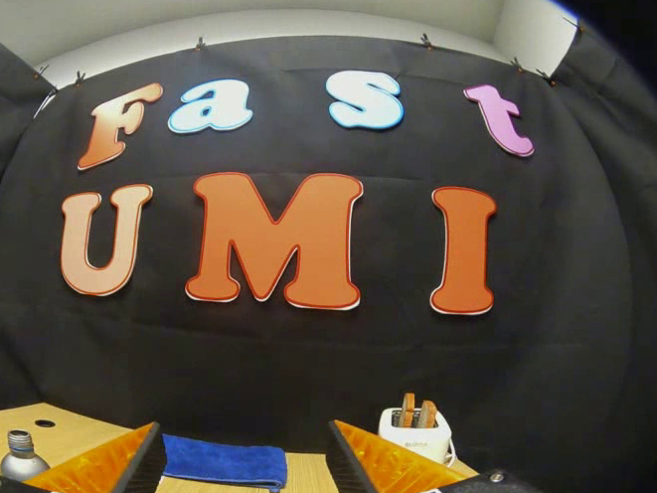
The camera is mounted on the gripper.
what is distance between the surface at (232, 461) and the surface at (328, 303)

~42.2 cm

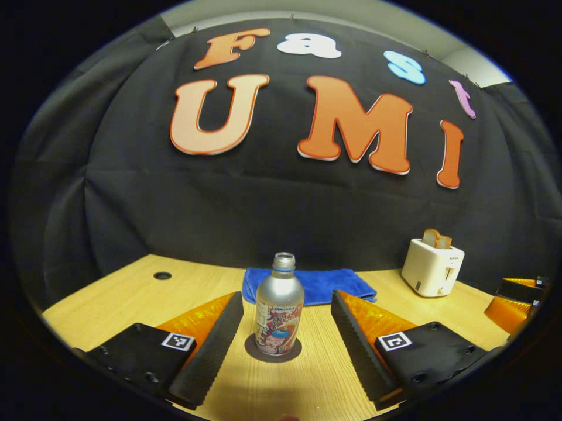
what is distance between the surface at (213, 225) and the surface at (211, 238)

~4.9 cm

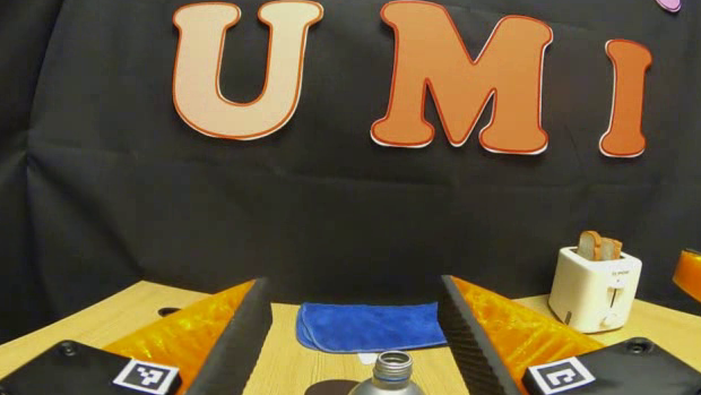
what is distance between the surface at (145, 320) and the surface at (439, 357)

~53.0 cm

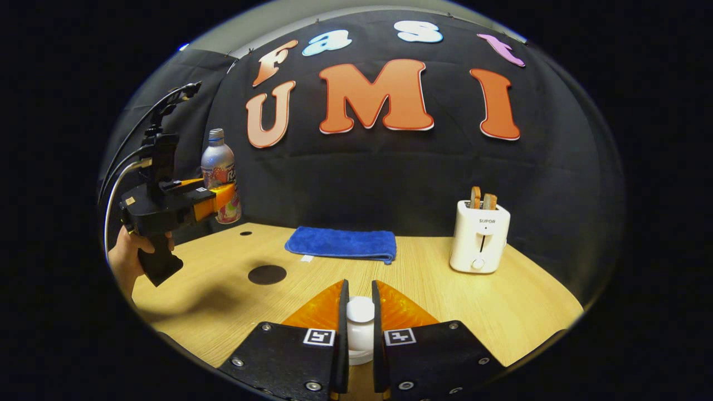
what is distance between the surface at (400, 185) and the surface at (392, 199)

~5.7 cm

